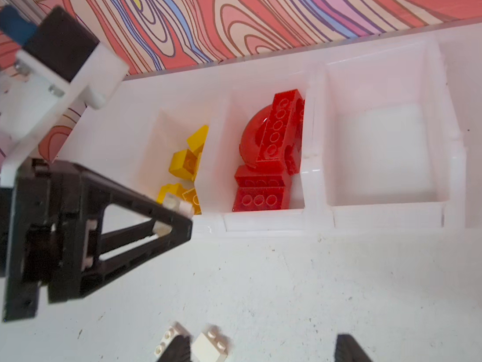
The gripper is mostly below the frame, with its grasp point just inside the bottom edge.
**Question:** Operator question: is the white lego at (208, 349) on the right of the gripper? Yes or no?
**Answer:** no

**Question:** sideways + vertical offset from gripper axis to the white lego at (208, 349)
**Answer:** Left: 46mm; down: 187mm.

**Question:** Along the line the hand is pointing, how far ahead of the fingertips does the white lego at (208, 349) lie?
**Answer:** 134mm.

